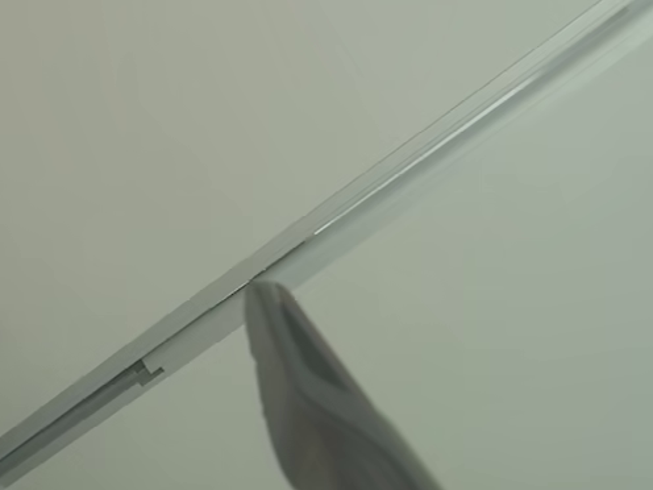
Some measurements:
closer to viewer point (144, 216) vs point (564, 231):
point (144, 216)
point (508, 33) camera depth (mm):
710
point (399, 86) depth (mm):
694
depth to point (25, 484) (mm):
747
